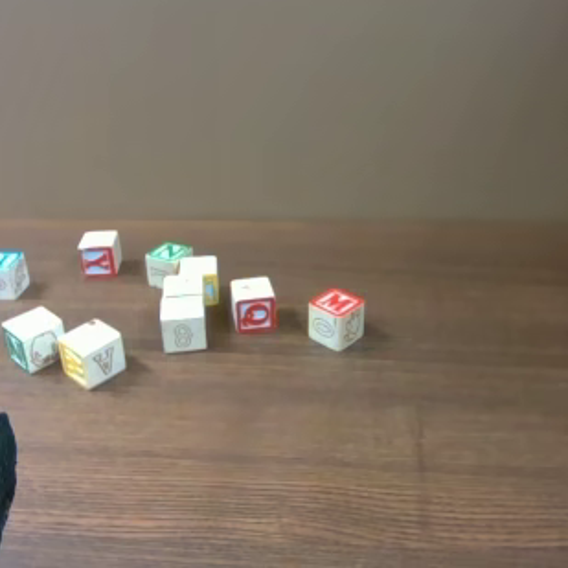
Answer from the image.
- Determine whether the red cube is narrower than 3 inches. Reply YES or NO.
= YES
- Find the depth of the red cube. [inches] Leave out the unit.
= 16
